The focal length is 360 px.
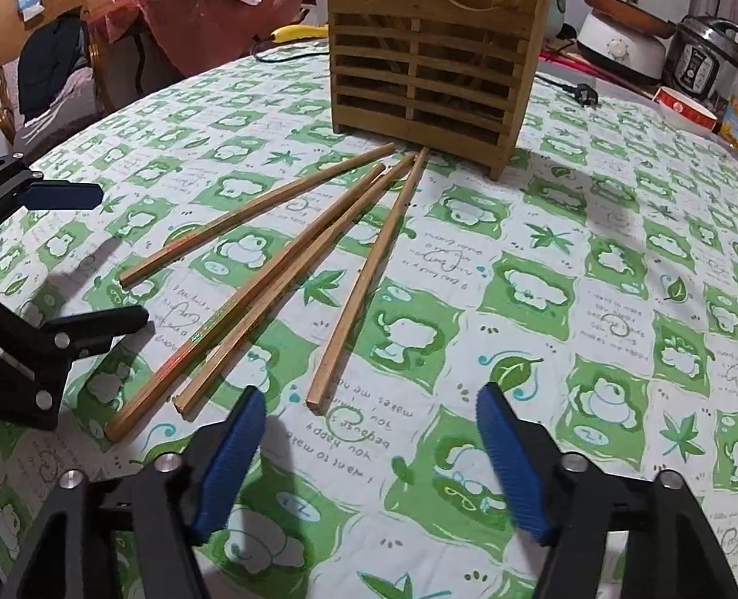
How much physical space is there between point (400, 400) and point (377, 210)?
0.113 meters

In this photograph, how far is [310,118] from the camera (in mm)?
289

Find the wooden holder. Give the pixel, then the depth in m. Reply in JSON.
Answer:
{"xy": [430, 78], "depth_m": 0.204}

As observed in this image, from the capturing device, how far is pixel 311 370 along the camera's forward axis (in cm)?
13.6

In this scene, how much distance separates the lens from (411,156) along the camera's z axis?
239 millimetres

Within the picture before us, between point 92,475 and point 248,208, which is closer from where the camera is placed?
point 92,475

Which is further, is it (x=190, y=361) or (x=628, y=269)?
(x=628, y=269)

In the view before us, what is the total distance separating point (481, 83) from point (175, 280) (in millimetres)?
212

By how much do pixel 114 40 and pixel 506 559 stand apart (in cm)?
193.0

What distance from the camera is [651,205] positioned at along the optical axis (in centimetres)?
21.3

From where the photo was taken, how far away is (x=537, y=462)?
0.072 m

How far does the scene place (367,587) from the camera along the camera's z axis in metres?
0.084

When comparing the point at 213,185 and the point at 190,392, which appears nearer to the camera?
the point at 190,392

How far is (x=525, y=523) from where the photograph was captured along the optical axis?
6.6 cm

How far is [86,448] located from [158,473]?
3.30 inches

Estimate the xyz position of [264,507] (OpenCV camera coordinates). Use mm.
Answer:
(-35, 69, 101)

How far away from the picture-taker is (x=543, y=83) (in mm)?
402

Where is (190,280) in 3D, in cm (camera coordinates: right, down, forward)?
(-9.0, -0.9, 16.6)
